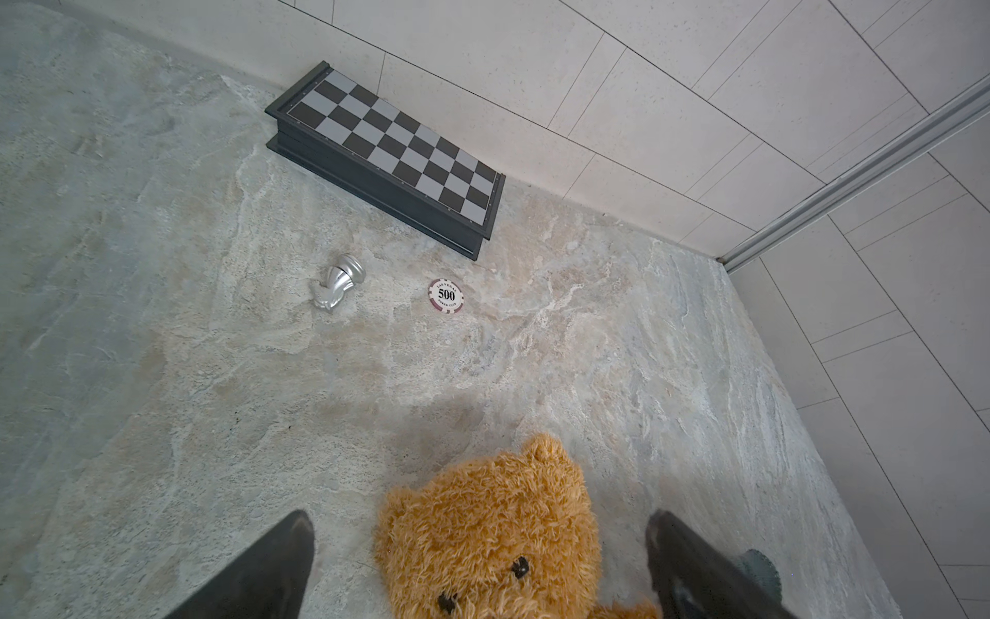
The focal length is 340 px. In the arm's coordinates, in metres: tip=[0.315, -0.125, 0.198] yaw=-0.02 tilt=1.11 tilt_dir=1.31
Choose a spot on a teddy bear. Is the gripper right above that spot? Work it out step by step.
Teddy bear: at (486, 544)
Spot straight below the gripper: (354, 559)
Offset right in the image ≈ 0.054 m
Offset up in the image ≈ 0.004 m
Image right, in the arm's axes = (cos(yaw), sin(yaw)) = (cos(-0.02), sin(-0.02)) = (1.000, -0.020)
Image up, in the arm's axes = (-sin(yaw), cos(yaw)) = (0.020, 1.000)
Move = offset right × image right + offset up × image up = 0.054 × (1.000, -0.020) + 0.004 × (0.020, 1.000) = (0.054, 0.003) m
Goal = tip + move = (0.315, -0.125) + (0.054, 0.003) = (0.369, -0.122) m
Distance to move = √(0.054² + 0.003²) = 0.054 m
Lined up (within 0.02 m)? 0.054 ≥ 0.02, so no
